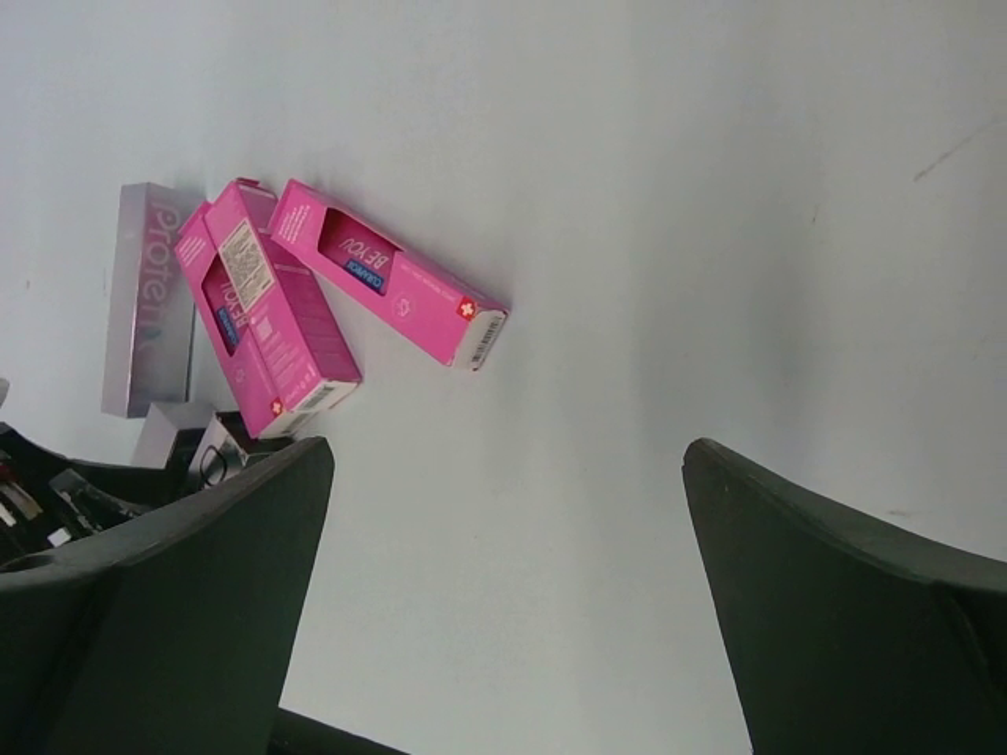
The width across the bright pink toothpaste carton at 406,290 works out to 0.038 metres.
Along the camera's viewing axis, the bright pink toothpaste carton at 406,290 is 0.325 metres out.
